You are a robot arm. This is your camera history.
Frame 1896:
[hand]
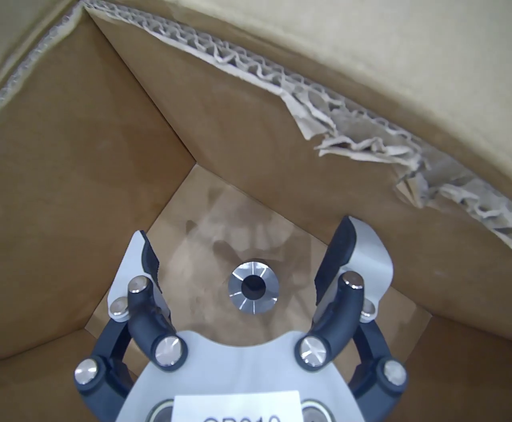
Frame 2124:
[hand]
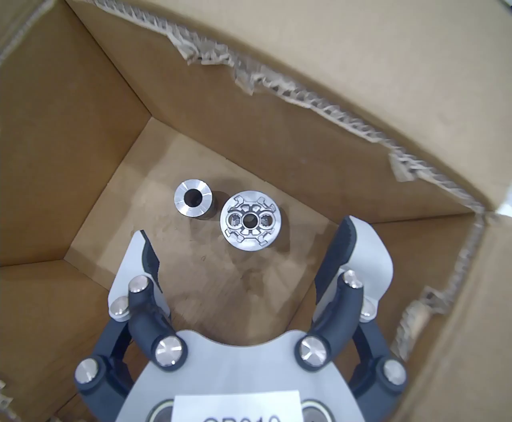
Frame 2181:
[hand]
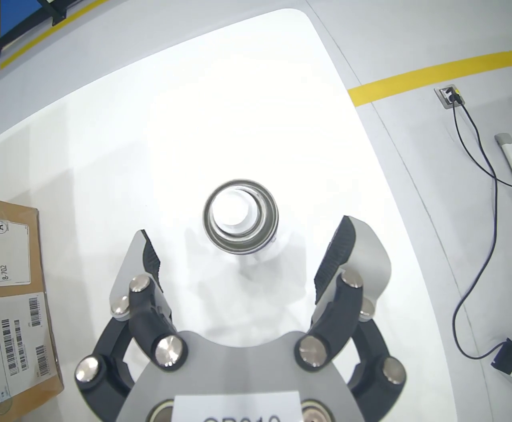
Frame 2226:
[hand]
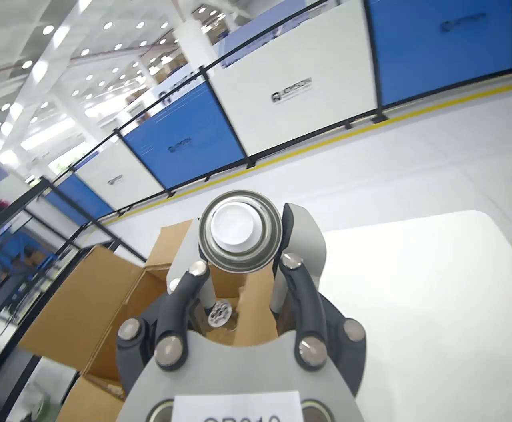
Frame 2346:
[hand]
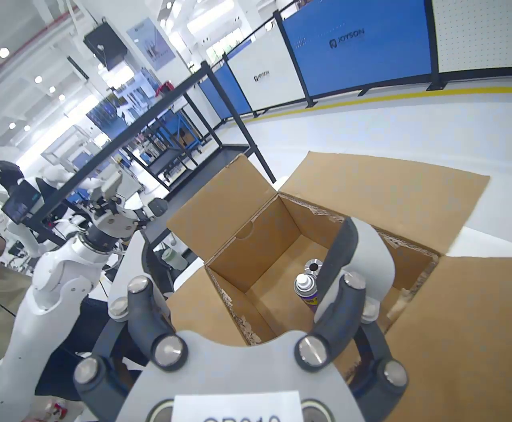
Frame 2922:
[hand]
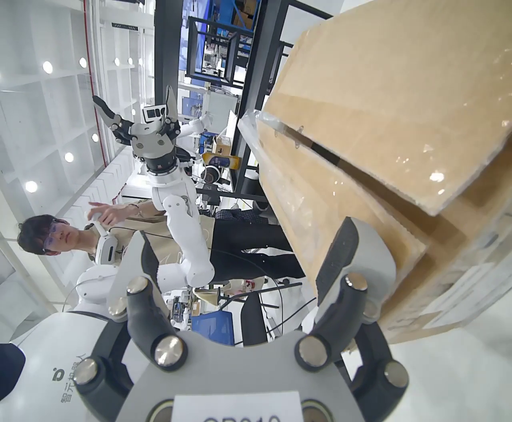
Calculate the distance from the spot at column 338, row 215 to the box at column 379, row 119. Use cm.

Around 6.3 centimeters.

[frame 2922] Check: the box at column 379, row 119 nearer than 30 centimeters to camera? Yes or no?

Yes.

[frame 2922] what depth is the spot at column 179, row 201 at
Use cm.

Around 45.6 centimeters.

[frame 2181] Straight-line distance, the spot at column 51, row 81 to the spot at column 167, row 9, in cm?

Close to 96.1 centimeters.

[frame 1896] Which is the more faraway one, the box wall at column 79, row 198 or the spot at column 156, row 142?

The spot at column 156, row 142 is further.

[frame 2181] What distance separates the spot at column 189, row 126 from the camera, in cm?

The depth is 23.0 centimeters.

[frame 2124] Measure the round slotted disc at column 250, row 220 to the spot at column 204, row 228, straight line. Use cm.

Best guess: 7.5 centimeters.

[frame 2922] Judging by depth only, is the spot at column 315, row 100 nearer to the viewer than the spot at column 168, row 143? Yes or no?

Yes.

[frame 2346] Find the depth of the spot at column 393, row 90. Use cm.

About 188.3 centimeters from the camera.

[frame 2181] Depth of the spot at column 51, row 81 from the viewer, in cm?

Its depth is about 122.6 centimeters.

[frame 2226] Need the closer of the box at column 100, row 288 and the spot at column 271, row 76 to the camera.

The box at column 100, row 288 is closest.

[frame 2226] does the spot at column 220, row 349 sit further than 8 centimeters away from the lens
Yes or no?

No.

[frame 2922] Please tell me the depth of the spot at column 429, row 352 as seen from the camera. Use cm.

Around 21.7 centimeters.

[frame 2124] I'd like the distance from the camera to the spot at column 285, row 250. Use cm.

Around 24.3 centimeters.

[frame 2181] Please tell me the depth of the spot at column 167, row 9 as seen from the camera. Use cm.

Approximately 119.4 centimeters.

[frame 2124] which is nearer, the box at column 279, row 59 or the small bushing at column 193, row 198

Closer: the box

